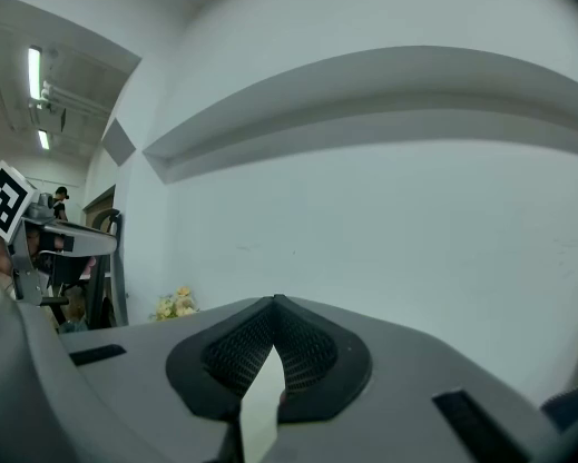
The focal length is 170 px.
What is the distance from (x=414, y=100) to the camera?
319 mm

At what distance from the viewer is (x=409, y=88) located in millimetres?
307

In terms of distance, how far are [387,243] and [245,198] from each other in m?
0.423

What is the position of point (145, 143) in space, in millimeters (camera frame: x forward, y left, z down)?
(586, 698, -422)

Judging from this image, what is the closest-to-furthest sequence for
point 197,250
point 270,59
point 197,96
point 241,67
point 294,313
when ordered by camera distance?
point 294,313
point 270,59
point 241,67
point 197,96
point 197,250

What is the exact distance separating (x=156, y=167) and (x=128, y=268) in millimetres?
534

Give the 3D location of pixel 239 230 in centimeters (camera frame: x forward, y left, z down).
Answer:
(53.4, 15.9, 0.0)

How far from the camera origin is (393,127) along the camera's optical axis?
351 millimetres

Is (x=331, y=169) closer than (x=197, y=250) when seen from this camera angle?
Yes

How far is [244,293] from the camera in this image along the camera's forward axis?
524 millimetres

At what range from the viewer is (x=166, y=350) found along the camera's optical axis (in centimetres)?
4.3

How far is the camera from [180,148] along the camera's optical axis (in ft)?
2.078

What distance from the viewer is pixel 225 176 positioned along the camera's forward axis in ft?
1.852

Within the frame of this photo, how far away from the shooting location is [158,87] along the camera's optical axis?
57.8 cm

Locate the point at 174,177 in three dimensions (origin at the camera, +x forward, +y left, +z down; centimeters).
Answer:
(71.2, 57.9, -26.6)

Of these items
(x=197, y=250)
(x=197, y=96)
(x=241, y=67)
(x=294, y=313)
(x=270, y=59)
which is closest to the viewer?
(x=294, y=313)

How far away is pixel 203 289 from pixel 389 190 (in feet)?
2.305

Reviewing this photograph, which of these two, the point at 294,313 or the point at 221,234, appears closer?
the point at 294,313

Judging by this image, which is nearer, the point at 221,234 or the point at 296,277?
the point at 296,277

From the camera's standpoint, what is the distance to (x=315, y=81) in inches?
12.87

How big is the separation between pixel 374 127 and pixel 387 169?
4.75 inches

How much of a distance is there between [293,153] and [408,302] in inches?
19.36

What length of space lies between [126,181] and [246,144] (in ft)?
2.235
